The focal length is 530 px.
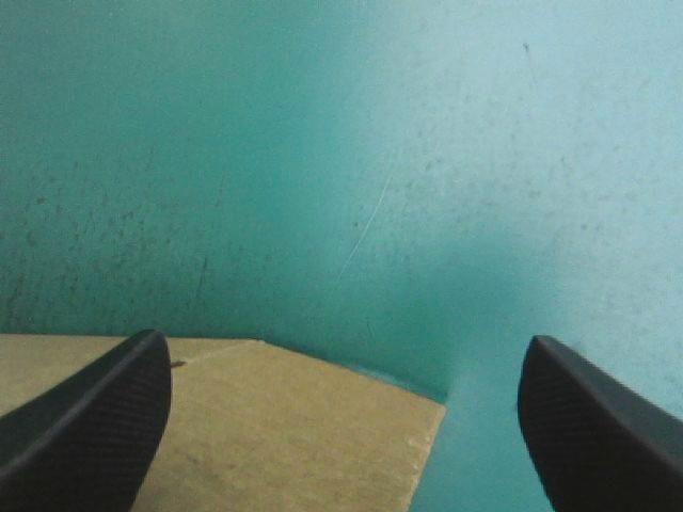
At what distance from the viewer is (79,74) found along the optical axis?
1.033 feet

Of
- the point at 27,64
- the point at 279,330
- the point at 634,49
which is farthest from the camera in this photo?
the point at 27,64

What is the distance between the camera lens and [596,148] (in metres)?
0.24

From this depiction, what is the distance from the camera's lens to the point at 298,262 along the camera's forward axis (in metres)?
0.28

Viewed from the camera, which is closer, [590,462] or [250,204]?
[590,462]

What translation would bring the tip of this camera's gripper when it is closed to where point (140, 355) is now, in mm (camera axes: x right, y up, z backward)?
(-41, 8, 18)

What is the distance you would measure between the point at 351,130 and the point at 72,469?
0.698ft

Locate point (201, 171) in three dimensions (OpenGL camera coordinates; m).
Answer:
(-0.077, 0.033, -0.293)

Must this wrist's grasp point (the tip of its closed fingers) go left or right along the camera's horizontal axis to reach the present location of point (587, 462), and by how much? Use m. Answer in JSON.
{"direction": "right", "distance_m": 0.042}

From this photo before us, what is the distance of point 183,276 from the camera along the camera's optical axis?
296mm

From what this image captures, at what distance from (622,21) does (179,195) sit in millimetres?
235

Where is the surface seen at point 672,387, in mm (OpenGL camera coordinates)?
(145, -68, -231)

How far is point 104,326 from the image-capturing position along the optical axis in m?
0.31

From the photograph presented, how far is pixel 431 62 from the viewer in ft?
0.85

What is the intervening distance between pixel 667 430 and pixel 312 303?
20.5cm

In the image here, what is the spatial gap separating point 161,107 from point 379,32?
12.9 cm

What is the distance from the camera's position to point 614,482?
3.34 inches

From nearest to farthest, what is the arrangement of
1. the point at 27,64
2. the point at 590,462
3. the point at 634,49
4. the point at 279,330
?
the point at 590,462 < the point at 634,49 < the point at 279,330 < the point at 27,64

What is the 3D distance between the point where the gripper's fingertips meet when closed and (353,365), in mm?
152

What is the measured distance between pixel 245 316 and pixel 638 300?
0.19 meters

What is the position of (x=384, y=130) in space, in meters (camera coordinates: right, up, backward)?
(0.022, 0.051, -0.265)

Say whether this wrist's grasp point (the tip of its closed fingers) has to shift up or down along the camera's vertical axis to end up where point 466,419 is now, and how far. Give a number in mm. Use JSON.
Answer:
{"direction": "down", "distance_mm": 59}

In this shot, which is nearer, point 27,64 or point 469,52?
point 469,52

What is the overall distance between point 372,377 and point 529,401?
0.513 ft

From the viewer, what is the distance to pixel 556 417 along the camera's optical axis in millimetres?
104

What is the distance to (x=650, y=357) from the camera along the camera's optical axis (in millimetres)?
233

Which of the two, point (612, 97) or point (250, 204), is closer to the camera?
point (612, 97)
